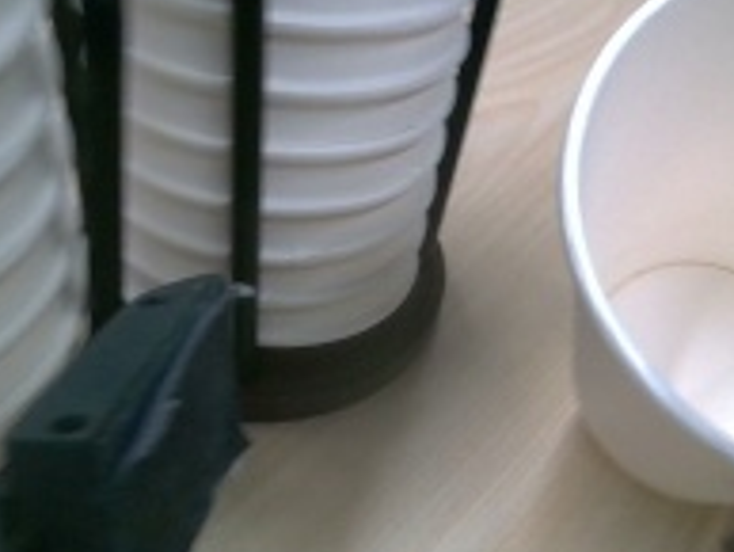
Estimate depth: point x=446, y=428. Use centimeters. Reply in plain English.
Roughly 21.2 centimeters from the viewpoint.
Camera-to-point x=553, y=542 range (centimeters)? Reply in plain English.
Roughly 19.2 centimeters.
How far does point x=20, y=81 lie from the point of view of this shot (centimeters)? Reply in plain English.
Its depth is about 11.3 centimeters.
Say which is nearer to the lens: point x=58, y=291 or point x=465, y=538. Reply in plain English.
It looks like point x=58, y=291 is nearer.
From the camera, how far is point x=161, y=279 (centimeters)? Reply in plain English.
Its depth is about 19.1 centimeters.
